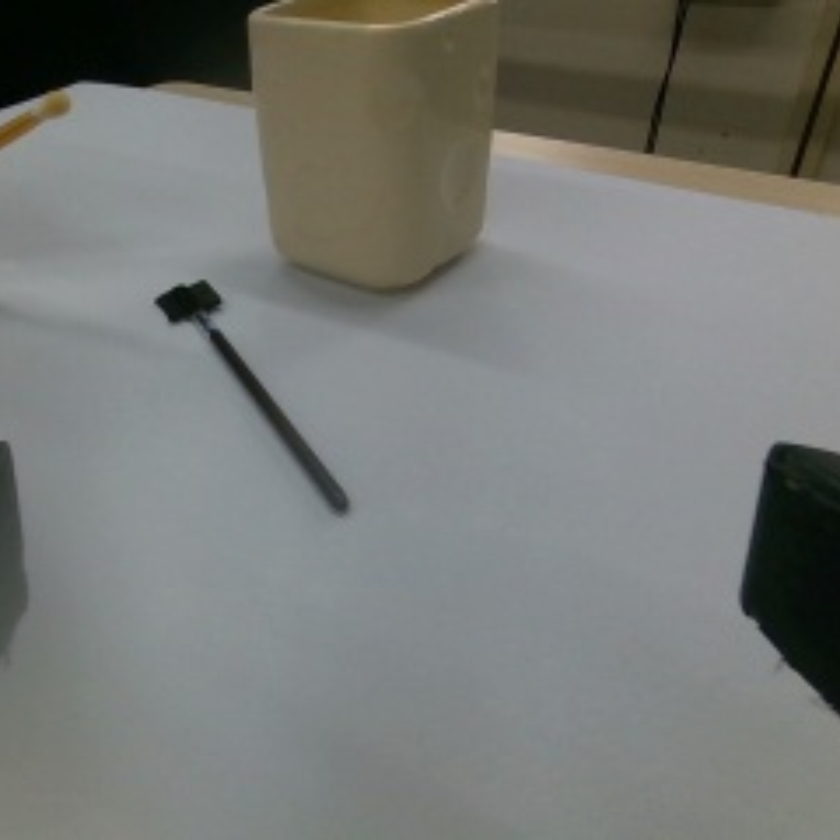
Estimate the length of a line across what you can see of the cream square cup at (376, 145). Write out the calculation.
True size ≈ 9.7 cm
Opposite edges: (260, 145), (488, 145)
Size in the image = 488 − 260 = 228 px
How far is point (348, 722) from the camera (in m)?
0.179
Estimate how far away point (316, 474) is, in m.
0.242
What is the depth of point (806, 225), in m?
0.362
